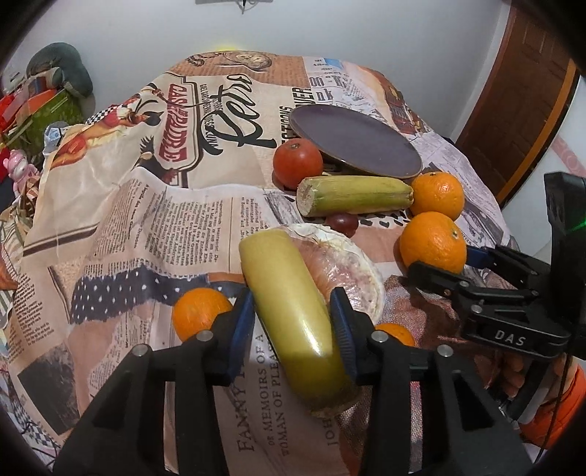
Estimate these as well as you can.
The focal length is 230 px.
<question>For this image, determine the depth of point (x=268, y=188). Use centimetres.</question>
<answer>21.0 cm</answer>
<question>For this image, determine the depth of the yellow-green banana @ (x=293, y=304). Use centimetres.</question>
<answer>10.1 cm</answer>
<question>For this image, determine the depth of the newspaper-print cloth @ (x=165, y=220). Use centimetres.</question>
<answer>16.7 cm</answer>
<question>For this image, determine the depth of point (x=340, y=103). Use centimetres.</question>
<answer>37.7 cm</answer>
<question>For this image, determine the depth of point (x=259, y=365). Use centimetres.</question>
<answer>11.1 cm</answer>
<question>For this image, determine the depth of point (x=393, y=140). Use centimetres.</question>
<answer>30.4 cm</answer>
